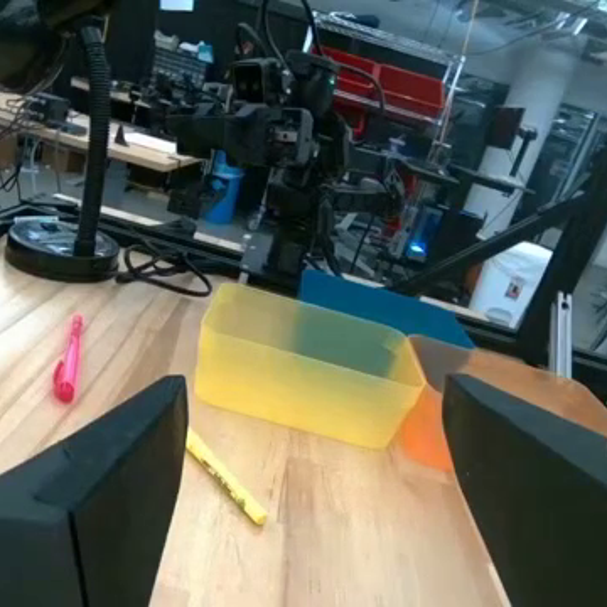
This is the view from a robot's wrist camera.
how to center the jaws on the yellow marker at (201, 452)? left or right, up or down, how much -> left 5.9 cm, down 16.6 cm
Identify whether the red marker at (66, 376) is left or right of the gripper in the image. -> left
How much does the wrist need to advance for the fingertips to be even with the red marker at (66, 376)? -> 27.1 cm
Would moving the gripper 11 cm in its pointing direction leave it still before the yellow marker at (201, 452)? Return a boolean. -> true
